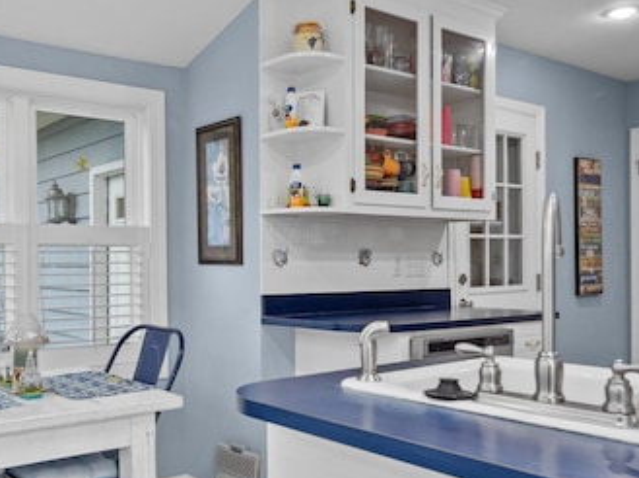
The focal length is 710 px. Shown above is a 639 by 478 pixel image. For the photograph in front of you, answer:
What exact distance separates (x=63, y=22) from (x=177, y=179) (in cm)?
95

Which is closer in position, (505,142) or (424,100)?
(424,100)

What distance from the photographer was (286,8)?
129 inches

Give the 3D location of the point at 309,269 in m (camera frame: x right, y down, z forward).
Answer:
(-0.06, 0.14, 3.37)

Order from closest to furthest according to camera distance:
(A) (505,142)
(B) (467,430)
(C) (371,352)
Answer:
(B) (467,430) → (C) (371,352) → (A) (505,142)

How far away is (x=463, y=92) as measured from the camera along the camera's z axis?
3.67m

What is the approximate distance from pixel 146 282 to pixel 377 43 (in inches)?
62.2

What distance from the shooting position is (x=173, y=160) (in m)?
3.56

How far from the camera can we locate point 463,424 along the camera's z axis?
1238 millimetres

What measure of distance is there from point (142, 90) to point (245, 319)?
1.25 m

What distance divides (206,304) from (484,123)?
1674 millimetres

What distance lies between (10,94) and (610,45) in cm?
340

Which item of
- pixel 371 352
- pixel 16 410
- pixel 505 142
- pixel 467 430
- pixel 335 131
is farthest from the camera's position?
pixel 505 142

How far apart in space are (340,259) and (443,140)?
77cm

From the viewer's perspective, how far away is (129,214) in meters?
3.49

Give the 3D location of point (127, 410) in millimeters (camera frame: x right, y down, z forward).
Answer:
(-596, 533, 2114)

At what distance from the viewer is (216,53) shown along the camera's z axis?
345cm

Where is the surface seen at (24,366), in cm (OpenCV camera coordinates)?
(-101, 43, 229)

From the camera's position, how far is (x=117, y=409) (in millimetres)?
2096

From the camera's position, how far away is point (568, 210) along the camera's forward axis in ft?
15.5

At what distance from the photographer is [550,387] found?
1354 mm

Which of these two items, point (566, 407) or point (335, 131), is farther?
point (335, 131)
